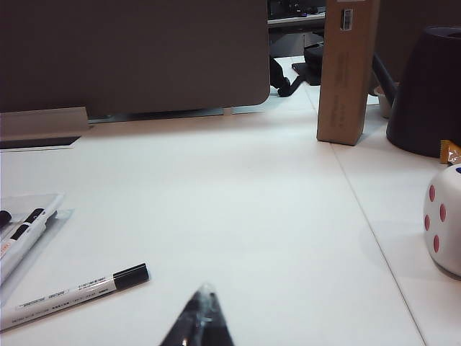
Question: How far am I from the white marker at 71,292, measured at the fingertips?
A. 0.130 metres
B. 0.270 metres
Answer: B

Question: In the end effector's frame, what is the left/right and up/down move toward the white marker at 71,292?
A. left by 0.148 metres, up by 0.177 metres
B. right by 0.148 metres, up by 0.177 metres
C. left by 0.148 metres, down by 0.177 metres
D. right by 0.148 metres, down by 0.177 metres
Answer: C

